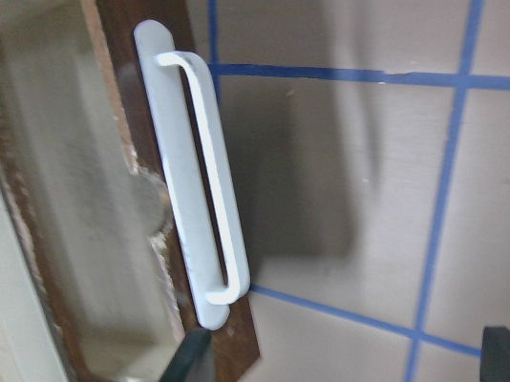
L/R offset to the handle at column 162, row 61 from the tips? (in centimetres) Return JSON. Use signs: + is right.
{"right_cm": -10.5}
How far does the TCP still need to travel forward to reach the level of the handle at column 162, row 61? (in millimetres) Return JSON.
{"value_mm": 133}
